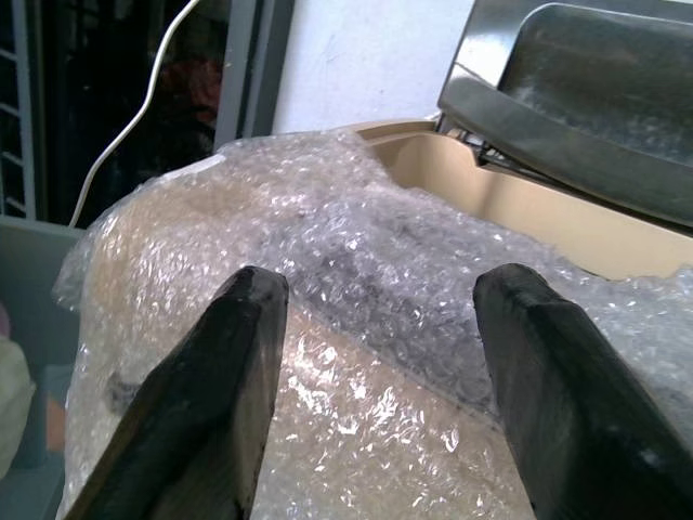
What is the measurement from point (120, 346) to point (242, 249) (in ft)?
0.291

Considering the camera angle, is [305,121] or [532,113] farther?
[305,121]

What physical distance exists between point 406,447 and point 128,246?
16.6 cm

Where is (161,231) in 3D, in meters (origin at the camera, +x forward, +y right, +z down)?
(0.220, -0.091, -0.011)

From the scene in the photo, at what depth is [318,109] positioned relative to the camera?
782 mm

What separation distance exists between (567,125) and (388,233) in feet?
1.170

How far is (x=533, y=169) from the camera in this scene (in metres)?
0.474

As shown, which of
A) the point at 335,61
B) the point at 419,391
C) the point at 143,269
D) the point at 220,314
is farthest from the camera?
the point at 335,61

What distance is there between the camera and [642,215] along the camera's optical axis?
1.426 feet

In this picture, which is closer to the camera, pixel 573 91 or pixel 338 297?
pixel 338 297

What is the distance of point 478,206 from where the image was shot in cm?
49.3

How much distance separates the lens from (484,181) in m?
0.484

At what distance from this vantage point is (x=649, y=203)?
0.418m

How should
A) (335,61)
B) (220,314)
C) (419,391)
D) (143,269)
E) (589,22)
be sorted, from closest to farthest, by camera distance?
(220,314), (419,391), (143,269), (589,22), (335,61)

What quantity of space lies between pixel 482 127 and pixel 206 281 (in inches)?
15.30

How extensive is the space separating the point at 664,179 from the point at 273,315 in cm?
45.8

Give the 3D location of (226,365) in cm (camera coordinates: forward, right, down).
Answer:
(6.3, -1.7, 1.6)

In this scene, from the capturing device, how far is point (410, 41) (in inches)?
26.34

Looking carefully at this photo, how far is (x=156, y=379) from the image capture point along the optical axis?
0.062m

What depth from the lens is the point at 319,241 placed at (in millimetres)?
184

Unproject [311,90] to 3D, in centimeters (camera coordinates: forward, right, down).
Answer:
(78.3, -5.9, -28.8)

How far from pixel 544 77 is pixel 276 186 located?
1.157 feet

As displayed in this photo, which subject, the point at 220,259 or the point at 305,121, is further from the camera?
the point at 305,121
